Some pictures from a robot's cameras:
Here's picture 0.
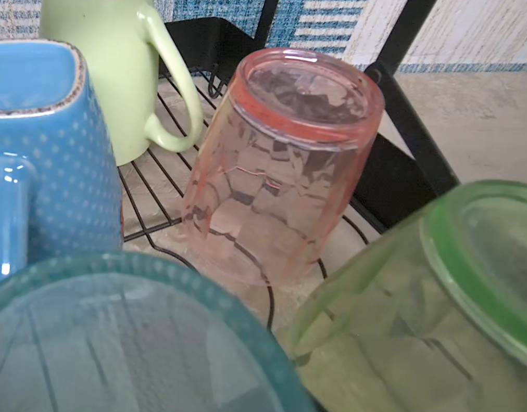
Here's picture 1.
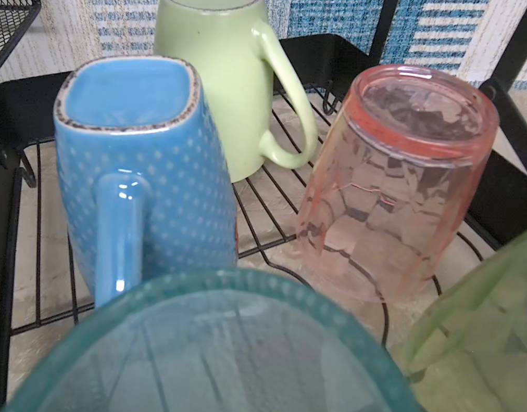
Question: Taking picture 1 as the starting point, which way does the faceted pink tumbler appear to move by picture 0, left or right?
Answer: left

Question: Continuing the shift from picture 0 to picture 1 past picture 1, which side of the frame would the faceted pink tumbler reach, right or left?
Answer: right

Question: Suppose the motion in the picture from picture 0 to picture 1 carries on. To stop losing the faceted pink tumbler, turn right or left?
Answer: right

